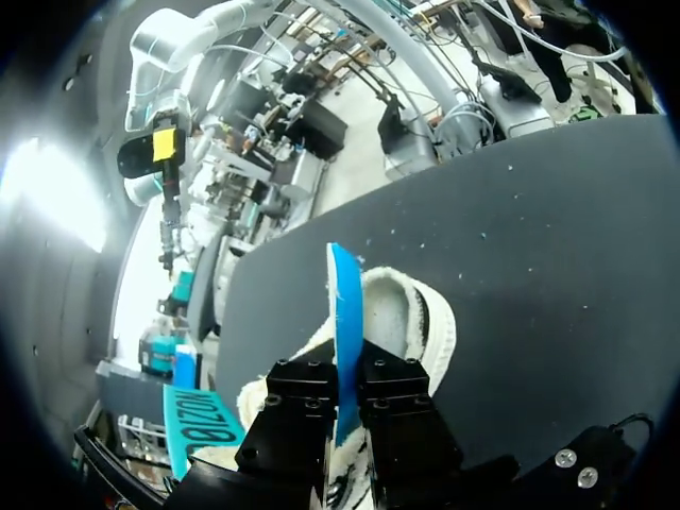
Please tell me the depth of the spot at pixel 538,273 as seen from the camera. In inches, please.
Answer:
4.2 in
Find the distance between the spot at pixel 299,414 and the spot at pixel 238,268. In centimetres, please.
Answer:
58.6 cm
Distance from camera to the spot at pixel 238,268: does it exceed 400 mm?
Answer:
Yep
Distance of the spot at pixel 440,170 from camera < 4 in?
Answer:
Nope
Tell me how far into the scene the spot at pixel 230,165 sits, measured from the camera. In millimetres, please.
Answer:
1794 mm
